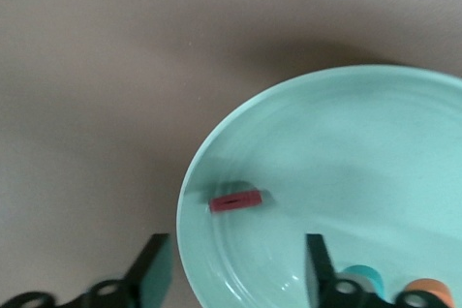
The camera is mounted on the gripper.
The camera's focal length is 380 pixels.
Vertically, in the gripper's view, how far is the green plate located at x=424, y=175 from the jaws' center line (m)? Positive means down. Answer: -0.029
If the hand keeps moving straight where it points, how far until the fingertips are level with the green plate located at x=424, y=175 (m)? Answer: 0.018
left or right of the jaws: the green plate located at x=424, y=175 Answer: right
